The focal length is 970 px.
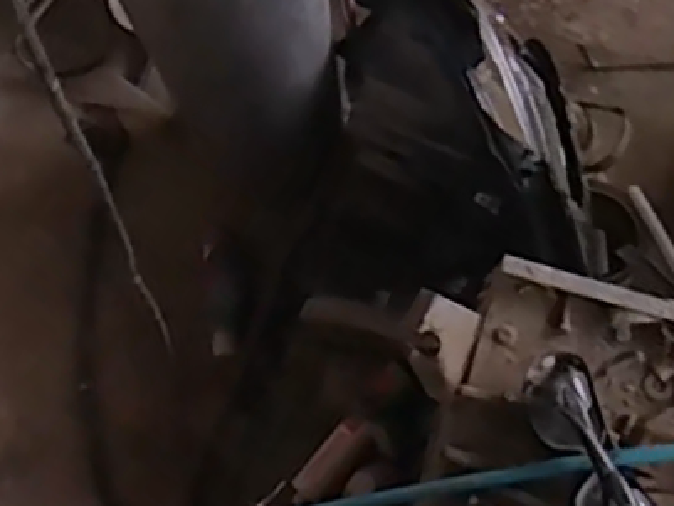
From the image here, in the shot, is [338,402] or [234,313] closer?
[338,402]

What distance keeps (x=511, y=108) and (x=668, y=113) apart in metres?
0.504

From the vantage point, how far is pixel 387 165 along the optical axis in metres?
1.206

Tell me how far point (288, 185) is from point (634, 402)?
80.5 cm

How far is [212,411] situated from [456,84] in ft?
1.840

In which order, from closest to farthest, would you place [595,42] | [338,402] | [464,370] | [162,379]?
[464,370] < [338,402] < [162,379] < [595,42]

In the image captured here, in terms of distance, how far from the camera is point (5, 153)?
1477mm

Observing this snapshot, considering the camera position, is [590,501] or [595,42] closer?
[590,501]

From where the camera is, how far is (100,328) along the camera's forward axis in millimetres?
1420

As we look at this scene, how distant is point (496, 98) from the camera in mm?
1088

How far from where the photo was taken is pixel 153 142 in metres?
1.503

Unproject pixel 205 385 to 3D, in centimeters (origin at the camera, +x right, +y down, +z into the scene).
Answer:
(-18.0, 18.4, 135.2)

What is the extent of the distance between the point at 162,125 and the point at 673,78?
31.30 inches

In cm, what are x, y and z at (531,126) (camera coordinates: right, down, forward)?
(22.1, -14.3, 109.0)

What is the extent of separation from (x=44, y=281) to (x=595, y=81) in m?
0.886

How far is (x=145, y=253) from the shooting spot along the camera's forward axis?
4.813 ft

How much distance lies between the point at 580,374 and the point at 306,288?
2.640 feet

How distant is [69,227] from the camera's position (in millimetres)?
1451

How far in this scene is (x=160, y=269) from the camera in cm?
145.1

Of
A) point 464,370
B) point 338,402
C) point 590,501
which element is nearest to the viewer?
point 590,501

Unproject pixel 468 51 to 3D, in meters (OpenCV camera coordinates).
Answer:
(0.149, -0.229, 1.095)

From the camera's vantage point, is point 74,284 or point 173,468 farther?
point 74,284

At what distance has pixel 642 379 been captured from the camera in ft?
2.244
